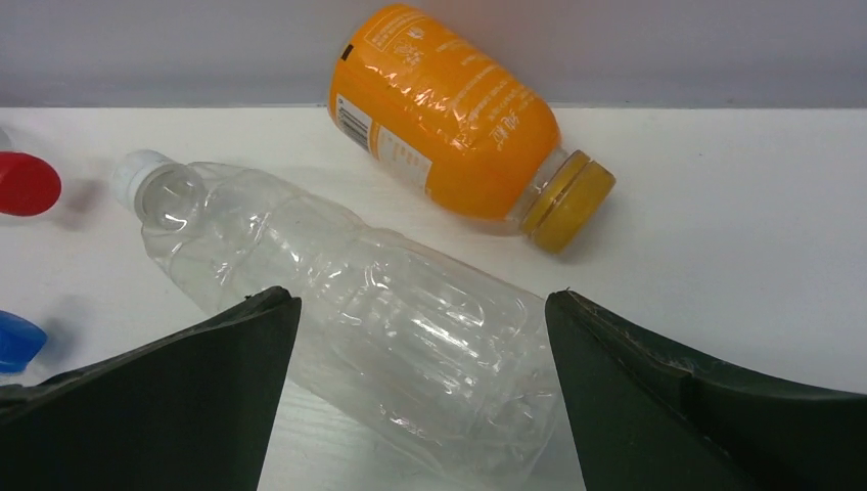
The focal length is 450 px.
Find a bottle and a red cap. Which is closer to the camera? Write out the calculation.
Bottle: at (422, 352), depth ~ 18.3 cm
Red cap: at (28, 176), depth ~ 22.4 cm
Depths: 18.3 < 22.4
Closer to the camera: bottle
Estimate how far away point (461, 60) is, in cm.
16.5
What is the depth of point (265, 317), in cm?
12.2
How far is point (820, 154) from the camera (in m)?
0.187
